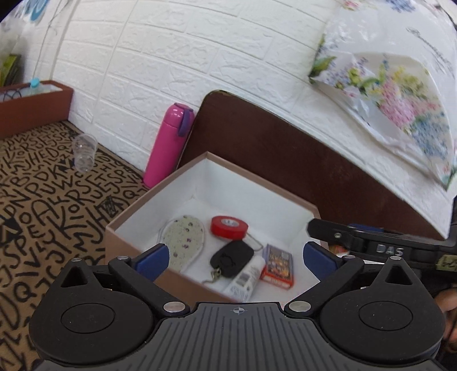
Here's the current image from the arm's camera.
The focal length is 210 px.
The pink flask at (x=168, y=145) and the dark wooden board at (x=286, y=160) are 23.8 centimetres apart.
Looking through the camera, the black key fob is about 34.4 centimetres away.
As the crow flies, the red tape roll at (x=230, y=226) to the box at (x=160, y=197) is 15.8 centimetres.
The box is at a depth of 28.5 centimetres.
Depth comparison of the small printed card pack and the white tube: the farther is the small printed card pack.
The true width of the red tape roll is 7.0 centimetres.
